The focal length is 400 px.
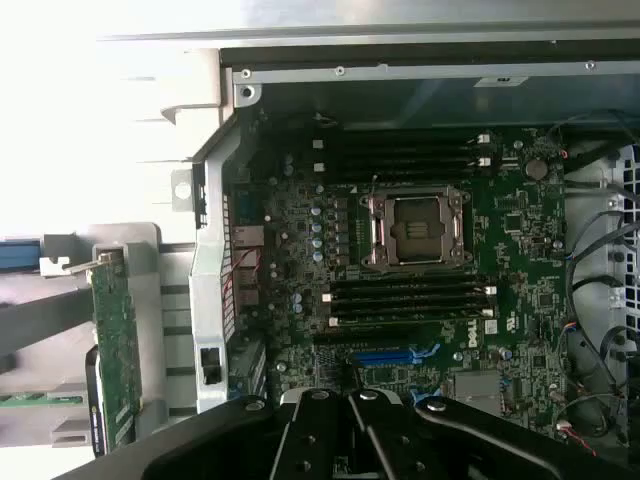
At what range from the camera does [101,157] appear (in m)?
0.371

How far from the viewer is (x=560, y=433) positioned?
14.59 inches

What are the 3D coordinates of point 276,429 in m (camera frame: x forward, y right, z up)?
(0.098, -0.011, -0.046)

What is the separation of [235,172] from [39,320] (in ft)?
0.610

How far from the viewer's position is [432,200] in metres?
0.360

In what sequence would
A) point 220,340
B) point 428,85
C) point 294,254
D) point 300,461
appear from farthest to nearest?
point 294,254 → point 428,85 → point 220,340 → point 300,461

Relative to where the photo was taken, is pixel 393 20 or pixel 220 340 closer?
pixel 220 340

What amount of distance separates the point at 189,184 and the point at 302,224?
0.147 meters

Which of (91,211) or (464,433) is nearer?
(464,433)

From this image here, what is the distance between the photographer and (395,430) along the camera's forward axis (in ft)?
0.293

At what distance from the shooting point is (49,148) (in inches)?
14.53

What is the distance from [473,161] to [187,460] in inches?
13.49

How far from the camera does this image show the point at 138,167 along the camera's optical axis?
1.221ft

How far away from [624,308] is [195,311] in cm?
40.2

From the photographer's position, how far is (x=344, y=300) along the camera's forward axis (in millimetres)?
356

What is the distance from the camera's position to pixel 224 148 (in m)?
0.222

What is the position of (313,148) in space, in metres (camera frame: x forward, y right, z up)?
(0.351, -0.005, 0.086)

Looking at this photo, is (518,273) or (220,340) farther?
(518,273)

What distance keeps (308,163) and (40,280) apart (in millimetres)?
274

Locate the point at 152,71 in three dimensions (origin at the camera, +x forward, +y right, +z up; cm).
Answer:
(36.7, -15.7, 16.3)

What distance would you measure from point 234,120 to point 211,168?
30 millimetres

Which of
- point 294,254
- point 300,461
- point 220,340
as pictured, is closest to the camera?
point 300,461

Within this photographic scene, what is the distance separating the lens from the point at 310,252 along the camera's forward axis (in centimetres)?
35.9
